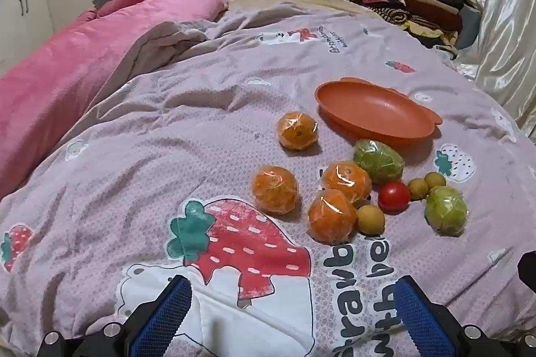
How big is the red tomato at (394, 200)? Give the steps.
Physical span: about 3.0 cm
Edges: (392, 181), (396, 213)
Apparent span = sqrt((396 - 392)^2 + (213 - 181)^2) = 32 px
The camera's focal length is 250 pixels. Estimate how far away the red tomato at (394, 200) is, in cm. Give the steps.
Distance = focal length * physical span / apparent span = 250 * 3.0 / 32 = 23.4 cm
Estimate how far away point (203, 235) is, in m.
0.188
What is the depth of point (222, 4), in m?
0.696
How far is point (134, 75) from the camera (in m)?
0.296
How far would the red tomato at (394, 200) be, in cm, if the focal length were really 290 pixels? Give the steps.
Distance = focal length * physical span / apparent span = 290 * 3.0 / 32 = 27.2 cm
